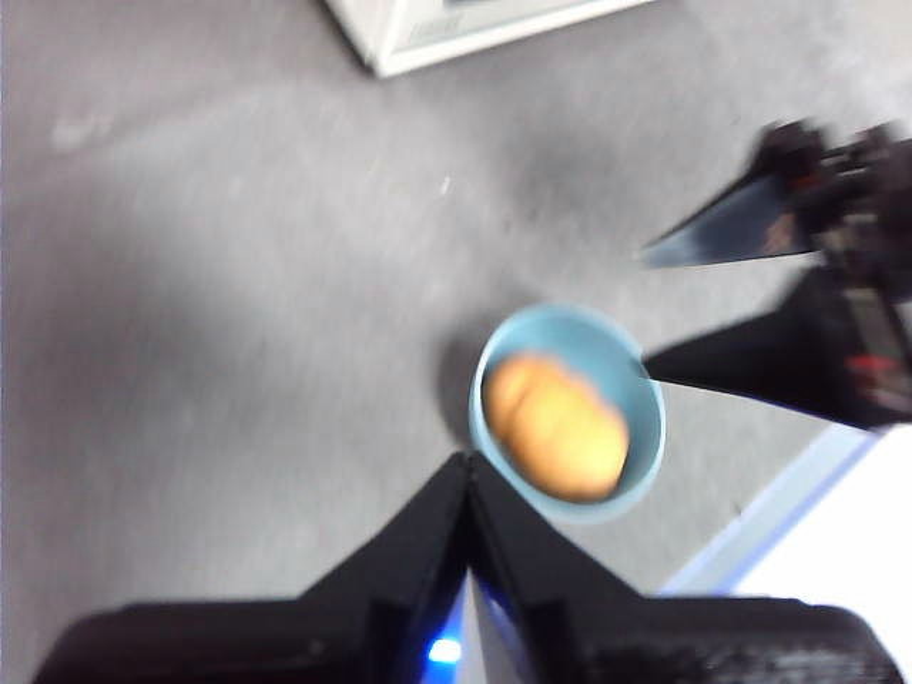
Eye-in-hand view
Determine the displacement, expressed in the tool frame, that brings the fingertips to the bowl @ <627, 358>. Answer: right: 9.8 cm, then down: 7.7 cm, then forward: 26.4 cm
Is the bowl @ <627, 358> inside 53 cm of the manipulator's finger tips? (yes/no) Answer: yes
